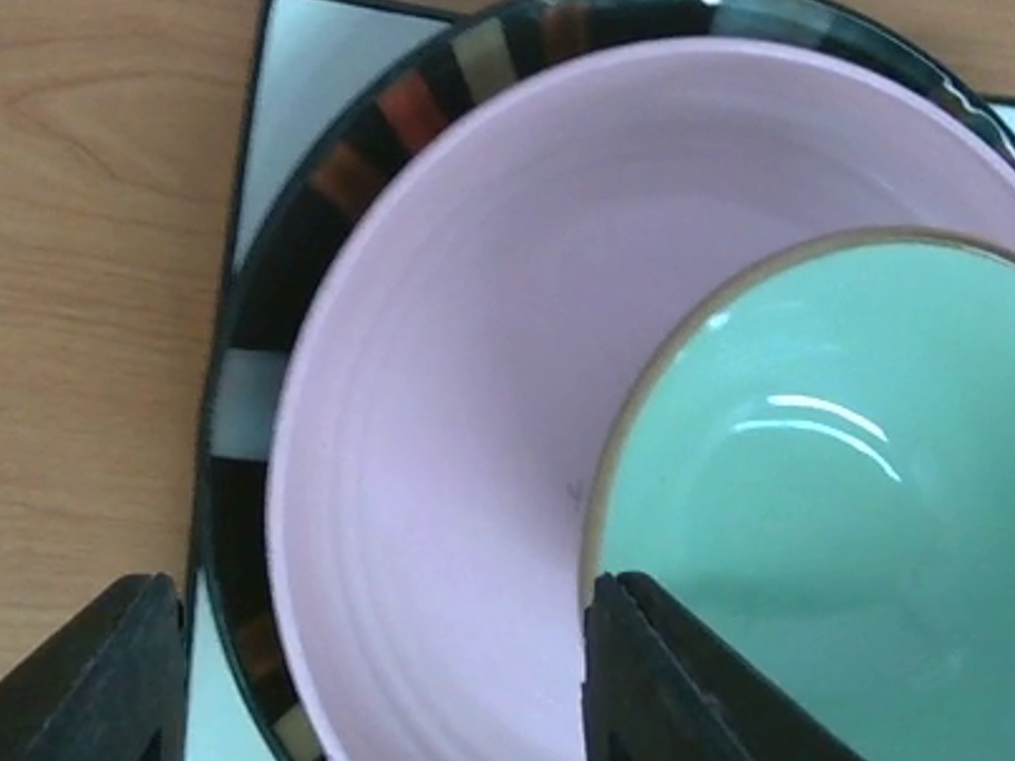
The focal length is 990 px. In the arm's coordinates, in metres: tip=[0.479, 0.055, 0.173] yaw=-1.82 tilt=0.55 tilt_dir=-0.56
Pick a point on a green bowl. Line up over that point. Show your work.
Green bowl: pixel (892, 459)
Where the gripper would land: (289, 496)
Offset right in the picture ≈ 0.126 m
Offset up in the picture ≈ 0.005 m
Picture right, in the arm's axes = (cos(yaw), sin(yaw)) = (cos(-1.82), sin(-1.82)) = (-0.247, -0.969)
Picture up, in the arm's axes = (-sin(yaw), cos(yaw)) = (0.969, -0.247)
Move = offset right × picture right + offset up × picture up = 0.126 × (-0.247, -0.969) + 0.005 × (0.969, -0.247) = (-0.026, -0.123) m
Goal = tip + move = (0.479, 0.055) + (-0.026, -0.123) = (0.453, -0.068) m
Length of the move = √((-0.026)² + (-0.123)²) = 0.126 m
Lined up before moving (within 0.02 m)? 0.126 ≥ 0.02, so no
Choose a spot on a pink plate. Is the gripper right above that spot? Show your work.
Pink plate: pixel (494, 306)
Where the gripper would land: (289, 496)
Offset right in the picture ≈ 0.049 m
Offset up in the picture ≈ 0.038 m
Picture right, in the arm's axes = (cos(yaw), sin(yaw)) = (cos(-1.82), sin(-1.82)) = (-0.247, -0.969)
Picture up, in the arm's axes = (-sin(yaw), cos(yaw)) = (0.969, -0.247)
Move = offset right × picture right + offset up × picture up = 0.049 × (-0.247, -0.969) + 0.038 × (0.969, -0.247) = (0.025, -0.057) m
Goal = tip + move = (0.479, 0.055) + (0.025, -0.057) = (0.504, -0.002) m
Length of the move = √(0.025² + (-0.057)²) = 0.062 m
Lined up (within 0.02 m)? 0.062 ≥ 0.02, so no
